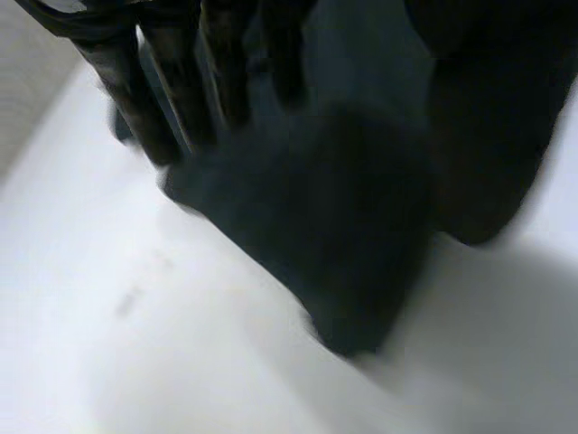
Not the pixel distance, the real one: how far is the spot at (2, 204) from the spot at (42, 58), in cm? 26 cm
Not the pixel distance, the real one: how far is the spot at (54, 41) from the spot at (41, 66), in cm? 5 cm
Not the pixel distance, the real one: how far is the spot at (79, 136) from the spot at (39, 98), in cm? 8 cm
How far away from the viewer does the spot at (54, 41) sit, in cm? 58 cm
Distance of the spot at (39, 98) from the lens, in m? 0.59 m
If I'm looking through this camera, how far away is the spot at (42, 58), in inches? 23 in
